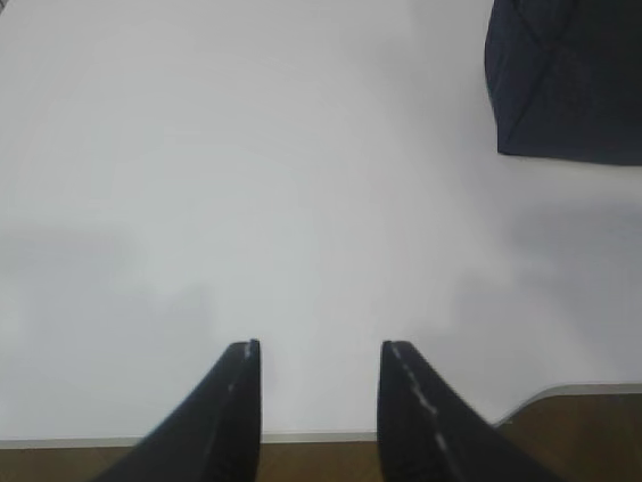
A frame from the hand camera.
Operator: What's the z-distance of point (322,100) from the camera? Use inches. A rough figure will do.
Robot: 17in.
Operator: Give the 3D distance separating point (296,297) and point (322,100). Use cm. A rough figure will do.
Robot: 18cm.
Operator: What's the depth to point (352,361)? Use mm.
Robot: 312mm.
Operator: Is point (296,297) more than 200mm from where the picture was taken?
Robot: Yes.
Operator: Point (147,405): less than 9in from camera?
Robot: No.
